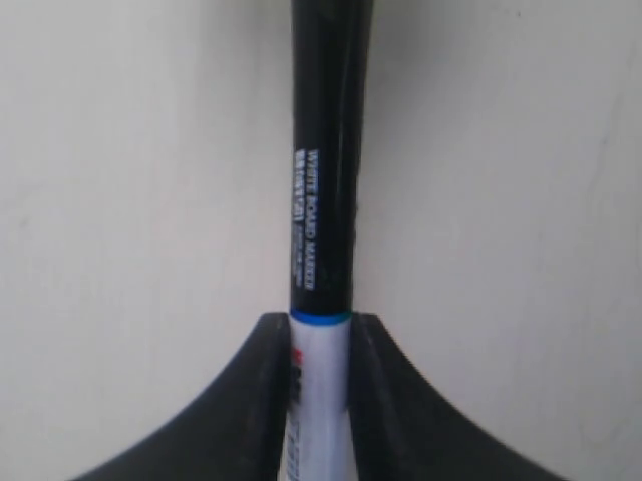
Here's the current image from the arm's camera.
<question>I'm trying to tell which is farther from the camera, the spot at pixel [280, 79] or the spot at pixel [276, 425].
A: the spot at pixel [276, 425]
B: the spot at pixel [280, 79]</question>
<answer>B</answer>
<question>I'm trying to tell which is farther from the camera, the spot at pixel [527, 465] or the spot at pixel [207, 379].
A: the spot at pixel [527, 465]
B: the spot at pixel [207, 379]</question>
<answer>B</answer>
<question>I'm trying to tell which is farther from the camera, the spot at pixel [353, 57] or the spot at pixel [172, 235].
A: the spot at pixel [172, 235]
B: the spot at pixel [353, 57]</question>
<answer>A</answer>
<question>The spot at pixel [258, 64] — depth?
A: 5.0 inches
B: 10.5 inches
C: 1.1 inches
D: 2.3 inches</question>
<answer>A</answer>
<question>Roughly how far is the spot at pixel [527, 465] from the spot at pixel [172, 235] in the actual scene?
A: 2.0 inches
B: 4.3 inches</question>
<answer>B</answer>
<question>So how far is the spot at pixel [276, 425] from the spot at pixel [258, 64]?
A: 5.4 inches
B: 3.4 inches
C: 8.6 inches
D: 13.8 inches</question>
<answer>B</answer>
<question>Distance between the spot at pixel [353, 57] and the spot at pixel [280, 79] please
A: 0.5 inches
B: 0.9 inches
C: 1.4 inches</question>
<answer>C</answer>
